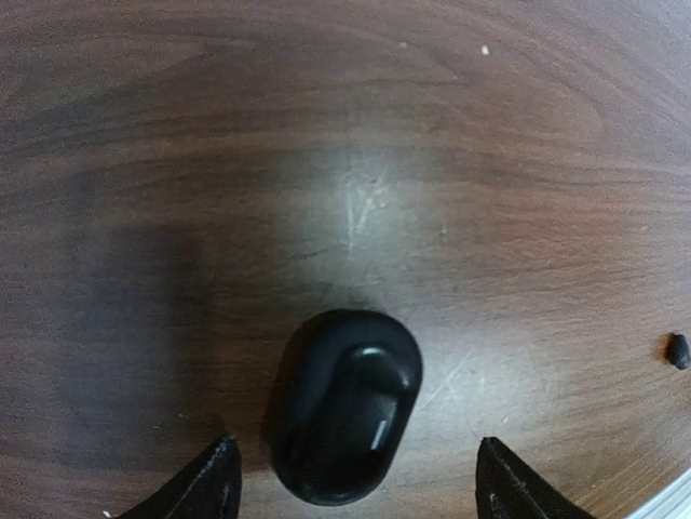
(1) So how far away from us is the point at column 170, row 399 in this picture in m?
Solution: 0.105 m
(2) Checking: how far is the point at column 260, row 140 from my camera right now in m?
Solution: 0.109 m
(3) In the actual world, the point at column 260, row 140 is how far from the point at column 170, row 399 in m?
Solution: 0.091 m
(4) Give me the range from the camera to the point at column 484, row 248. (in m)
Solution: 0.131 m
